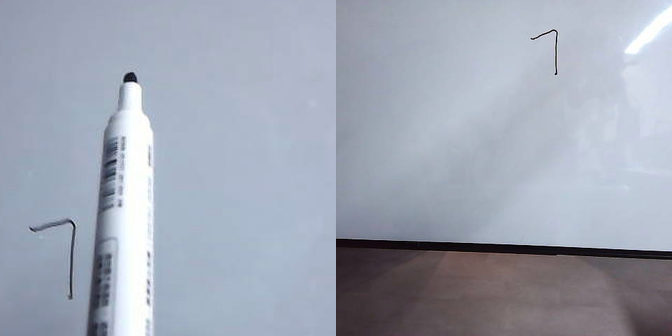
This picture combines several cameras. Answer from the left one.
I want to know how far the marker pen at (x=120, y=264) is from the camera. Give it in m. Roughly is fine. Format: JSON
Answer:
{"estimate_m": 0.10}
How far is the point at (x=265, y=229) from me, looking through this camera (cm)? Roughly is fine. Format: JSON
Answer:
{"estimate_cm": 44}
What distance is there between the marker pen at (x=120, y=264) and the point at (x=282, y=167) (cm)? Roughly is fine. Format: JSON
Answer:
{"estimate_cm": 35}
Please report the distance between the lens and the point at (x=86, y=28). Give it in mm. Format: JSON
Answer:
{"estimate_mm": 461}
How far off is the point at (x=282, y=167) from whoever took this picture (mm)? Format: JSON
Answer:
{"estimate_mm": 430}
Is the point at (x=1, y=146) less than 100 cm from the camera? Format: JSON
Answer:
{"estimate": true}
